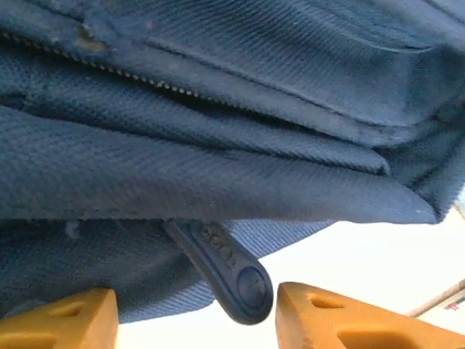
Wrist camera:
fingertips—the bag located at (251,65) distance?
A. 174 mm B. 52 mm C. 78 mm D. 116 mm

B

